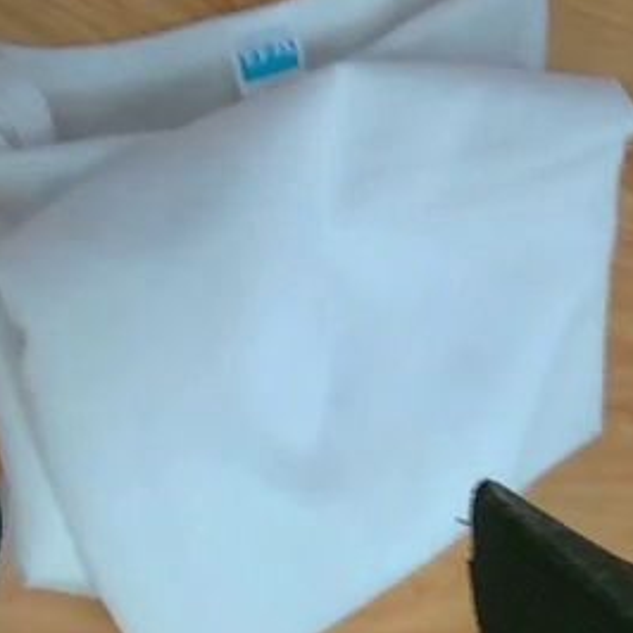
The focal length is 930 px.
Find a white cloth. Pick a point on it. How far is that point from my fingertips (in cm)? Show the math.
Where the fingertips would meet: pixel (230, 508), depth ≈ 14.9 cm
White cloth: pixel (277, 315), depth ≈ 29.6 cm
Forward = object depth - fingertip depth = 29.6 - 14.9 = 14.7 cm
Right of the fingertips ≈ 1.4 cm
Down from the fingertips ≈ -4.1 cm
Distance = sqrt(forward^2 + right^2 + down^2) = sqrt(14.7^2 + 1.4^2 + (-4.1)^2) = 15.3 cm
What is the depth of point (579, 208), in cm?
34.0
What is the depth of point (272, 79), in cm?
30.3
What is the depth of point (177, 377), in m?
0.282
